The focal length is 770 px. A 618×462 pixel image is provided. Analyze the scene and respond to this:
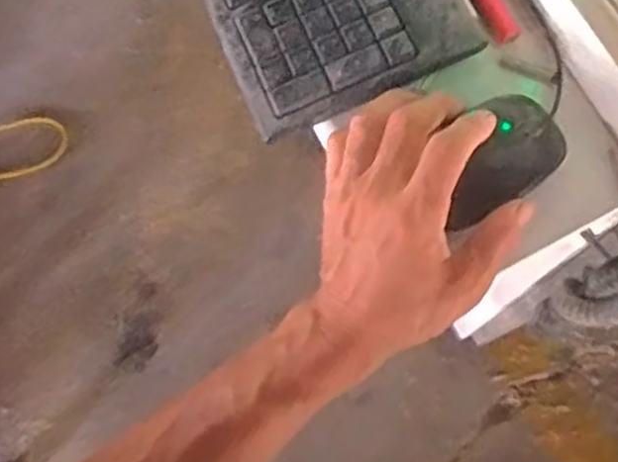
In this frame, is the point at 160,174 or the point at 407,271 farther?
the point at 160,174

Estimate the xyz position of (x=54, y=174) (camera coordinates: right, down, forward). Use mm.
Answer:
(-533, -124, 1649)

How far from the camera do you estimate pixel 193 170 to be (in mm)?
1615

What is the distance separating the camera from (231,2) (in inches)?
19.34

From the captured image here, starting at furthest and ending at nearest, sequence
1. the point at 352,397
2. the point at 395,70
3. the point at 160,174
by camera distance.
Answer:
the point at 160,174 → the point at 352,397 → the point at 395,70

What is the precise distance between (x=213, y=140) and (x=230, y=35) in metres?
1.135

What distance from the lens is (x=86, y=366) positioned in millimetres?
1525

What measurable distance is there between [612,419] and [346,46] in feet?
3.908

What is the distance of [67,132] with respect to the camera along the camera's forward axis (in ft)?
5.401

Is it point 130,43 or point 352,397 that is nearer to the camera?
point 352,397

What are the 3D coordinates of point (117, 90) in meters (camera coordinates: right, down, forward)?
(-0.418, -0.309, 1.678)

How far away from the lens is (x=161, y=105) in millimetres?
1645

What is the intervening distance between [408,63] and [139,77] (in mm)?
1302

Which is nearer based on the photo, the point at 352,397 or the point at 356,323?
the point at 356,323

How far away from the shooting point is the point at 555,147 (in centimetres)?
45.9

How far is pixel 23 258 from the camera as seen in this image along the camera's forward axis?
5.285ft

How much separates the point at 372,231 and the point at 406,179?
3.4 centimetres

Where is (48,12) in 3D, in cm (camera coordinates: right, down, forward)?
(-61.8, -52.0, 180.2)

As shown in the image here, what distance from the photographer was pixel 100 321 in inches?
61.12

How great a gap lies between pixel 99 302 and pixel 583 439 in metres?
0.927

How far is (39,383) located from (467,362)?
2.624ft

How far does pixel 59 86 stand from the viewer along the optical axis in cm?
173.4

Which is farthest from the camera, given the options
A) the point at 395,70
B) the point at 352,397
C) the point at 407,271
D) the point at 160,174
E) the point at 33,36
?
the point at 33,36
